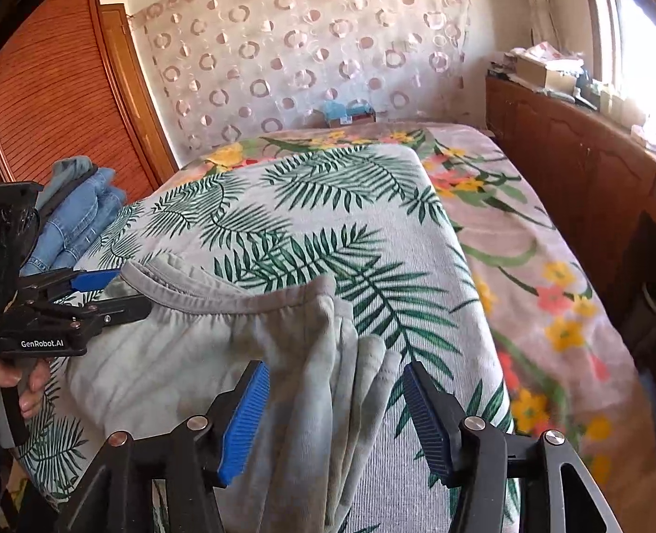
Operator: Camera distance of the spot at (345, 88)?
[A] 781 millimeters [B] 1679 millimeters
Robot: [B]
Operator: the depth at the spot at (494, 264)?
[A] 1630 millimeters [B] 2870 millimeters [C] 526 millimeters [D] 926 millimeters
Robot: [C]
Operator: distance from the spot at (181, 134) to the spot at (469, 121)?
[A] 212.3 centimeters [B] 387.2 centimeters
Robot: [A]
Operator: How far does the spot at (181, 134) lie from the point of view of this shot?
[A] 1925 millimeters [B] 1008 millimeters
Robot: [A]
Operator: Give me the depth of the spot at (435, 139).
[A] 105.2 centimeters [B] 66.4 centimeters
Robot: [A]
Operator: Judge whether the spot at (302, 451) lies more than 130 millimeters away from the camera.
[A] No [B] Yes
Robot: [A]
